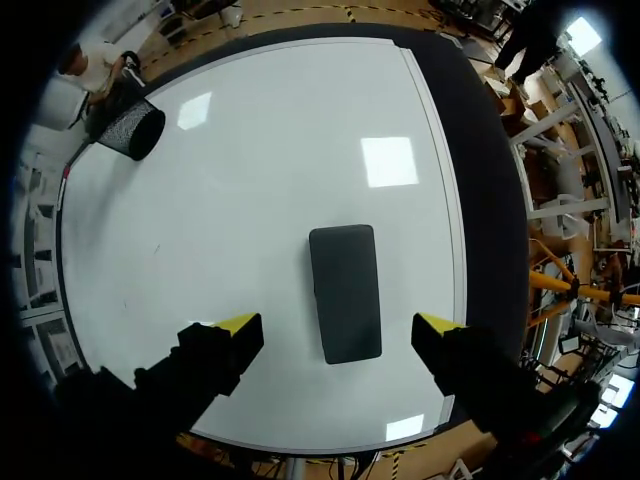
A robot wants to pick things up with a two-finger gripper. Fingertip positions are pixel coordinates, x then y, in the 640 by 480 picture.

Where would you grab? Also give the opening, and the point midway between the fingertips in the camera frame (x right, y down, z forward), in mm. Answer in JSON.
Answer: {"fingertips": [[304, 294], [384, 286]], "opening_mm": 70, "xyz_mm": [10, 43, 177]}

